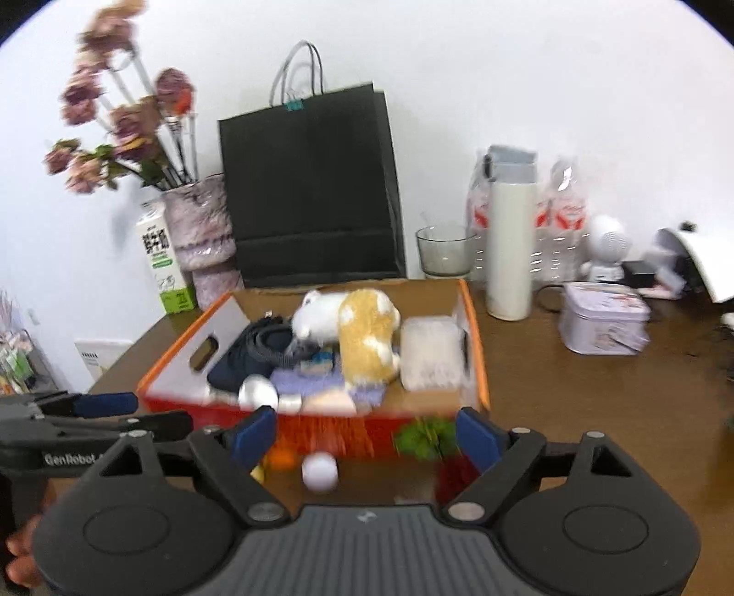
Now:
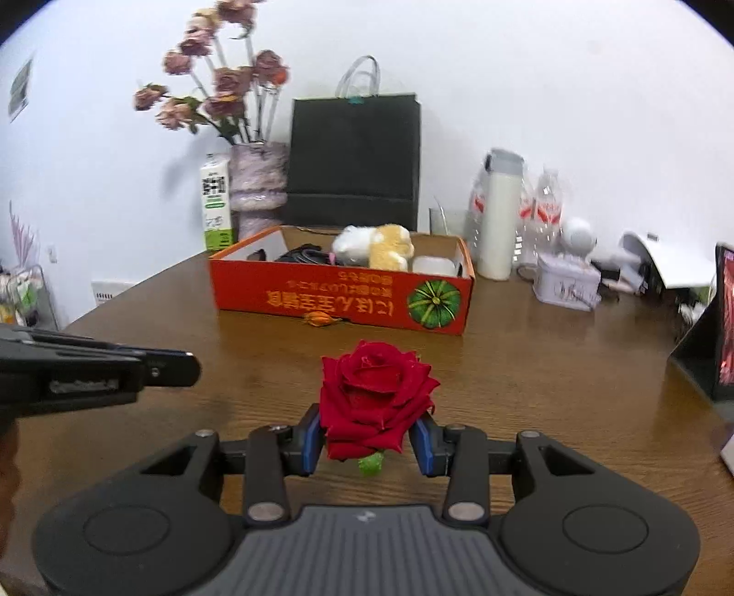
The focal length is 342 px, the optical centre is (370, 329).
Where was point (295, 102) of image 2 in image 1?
[219, 124]
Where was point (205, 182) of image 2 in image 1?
[146, 239]
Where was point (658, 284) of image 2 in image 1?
[698, 286]
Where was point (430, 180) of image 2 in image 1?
[412, 190]
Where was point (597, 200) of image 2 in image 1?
[624, 188]
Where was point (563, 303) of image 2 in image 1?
[600, 352]
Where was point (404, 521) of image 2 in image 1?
on the gripper
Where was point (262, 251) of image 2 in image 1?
[211, 338]
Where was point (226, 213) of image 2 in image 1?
[177, 270]
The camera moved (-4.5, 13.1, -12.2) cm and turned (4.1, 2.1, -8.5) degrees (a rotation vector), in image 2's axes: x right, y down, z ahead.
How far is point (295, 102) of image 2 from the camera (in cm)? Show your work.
In image 1: (219, 124)
Lens distortion: too large to triangulate
Depth ≈ 53.0 cm
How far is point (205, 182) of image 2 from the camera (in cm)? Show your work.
In image 1: (146, 239)
Lens distortion: too large to triangulate
Depth ≈ 63.3 cm
